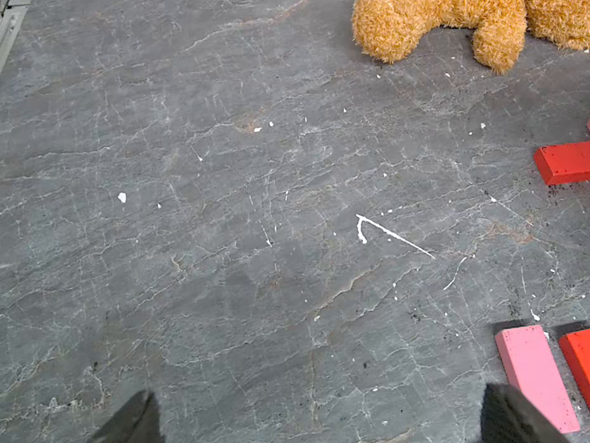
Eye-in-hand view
**Question:** From this vantage point, how far off is pixel 117,154?
Options: 39.2 centimeters | 61.2 centimeters | 95.5 centimeters
**Answer:** 39.2 centimeters

**Question:** I need to know: is pixel 498,130 over 80 centimeters from the camera?
Options: No | Yes
**Answer:** No

**Question:** Quick sanity check: pixel 381,66 more than 20 centimeters out from the camera?
Options: No | Yes
**Answer:** Yes

**Question:** How far from the camera would you say pixel 200,32 is?
Options: 26.0 centimeters | 46.4 centimeters
**Answer:** 46.4 centimeters

**Question:** Depth-wise, which is further back, pixel 185,340 or pixel 513,2?
Options: pixel 185,340 | pixel 513,2
**Answer:** pixel 513,2

